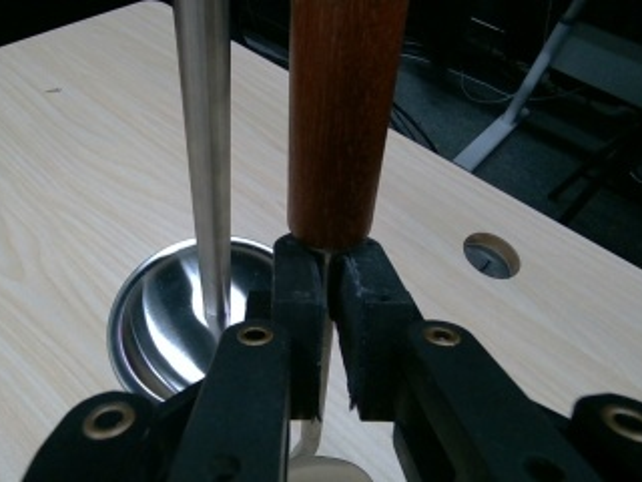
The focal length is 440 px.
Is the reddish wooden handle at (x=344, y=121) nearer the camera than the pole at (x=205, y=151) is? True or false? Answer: True
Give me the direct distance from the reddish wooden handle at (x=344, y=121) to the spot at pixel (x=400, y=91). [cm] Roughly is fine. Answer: ~202 cm
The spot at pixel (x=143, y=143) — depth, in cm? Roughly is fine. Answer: The spot at pixel (x=143, y=143) sits about 41 cm away.
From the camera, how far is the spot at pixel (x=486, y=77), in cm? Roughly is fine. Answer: Depth: 214 cm.
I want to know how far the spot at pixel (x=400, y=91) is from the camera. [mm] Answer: That's 1962 mm.
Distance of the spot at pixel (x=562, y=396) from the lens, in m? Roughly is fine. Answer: 0.32 m or so.
